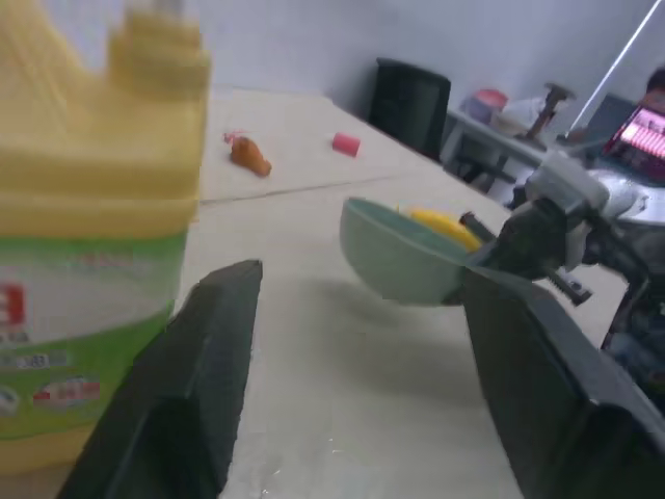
* **range to the point at (109,247):** 11.8 centimetres
* **the point at (630,206) depth estimate:** 30.2 centimetres
* **depth at the point at (570,246):** 29.9 centimetres
* **depth at the point at (450,184):** 80.2 centimetres
* **distance camera to the point at (593,232):** 30.2 centimetres
